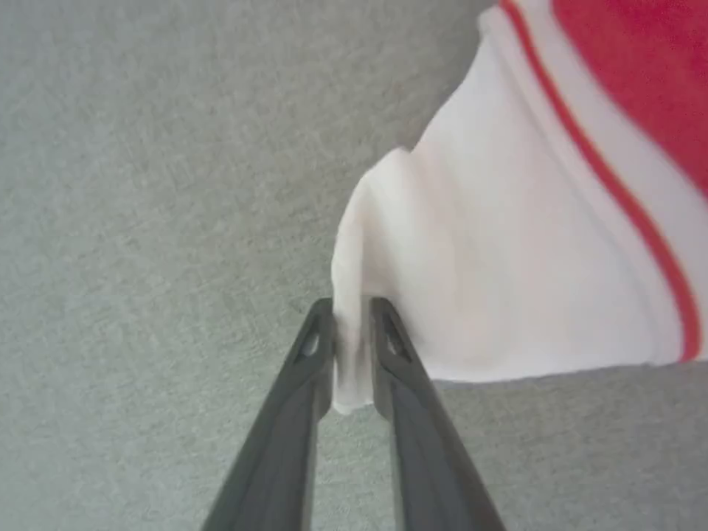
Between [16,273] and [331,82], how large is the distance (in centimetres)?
16.7

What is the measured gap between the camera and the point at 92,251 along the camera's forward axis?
153mm

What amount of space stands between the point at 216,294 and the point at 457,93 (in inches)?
4.39

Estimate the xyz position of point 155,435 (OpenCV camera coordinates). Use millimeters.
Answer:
(-85, 73, 159)

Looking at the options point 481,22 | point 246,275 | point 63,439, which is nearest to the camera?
point 481,22

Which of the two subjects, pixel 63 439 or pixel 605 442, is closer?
pixel 605 442

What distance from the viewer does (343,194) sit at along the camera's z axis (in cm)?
12.6

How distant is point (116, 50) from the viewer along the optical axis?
14.4 cm

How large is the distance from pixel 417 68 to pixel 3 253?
199 mm

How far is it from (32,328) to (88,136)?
9.2 cm

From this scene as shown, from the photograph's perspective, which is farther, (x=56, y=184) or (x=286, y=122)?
(x=56, y=184)

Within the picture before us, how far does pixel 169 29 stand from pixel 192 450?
171 millimetres

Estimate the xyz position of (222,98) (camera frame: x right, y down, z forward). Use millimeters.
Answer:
(-49, -62, 134)

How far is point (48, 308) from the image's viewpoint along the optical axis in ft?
0.534

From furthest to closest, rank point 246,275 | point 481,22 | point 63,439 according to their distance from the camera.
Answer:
point 63,439 → point 246,275 → point 481,22

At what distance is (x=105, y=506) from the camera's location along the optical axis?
17.4 centimetres

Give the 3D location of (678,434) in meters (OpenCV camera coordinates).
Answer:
(0.107, 0.056, 0.113)

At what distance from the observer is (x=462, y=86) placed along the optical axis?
4.36 inches

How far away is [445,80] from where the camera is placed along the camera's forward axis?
4.51 inches

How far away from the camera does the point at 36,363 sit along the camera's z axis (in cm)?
17.0

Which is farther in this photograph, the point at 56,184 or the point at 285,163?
the point at 56,184

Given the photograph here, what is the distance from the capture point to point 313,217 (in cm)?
12.9

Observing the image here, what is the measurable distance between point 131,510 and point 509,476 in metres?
0.169
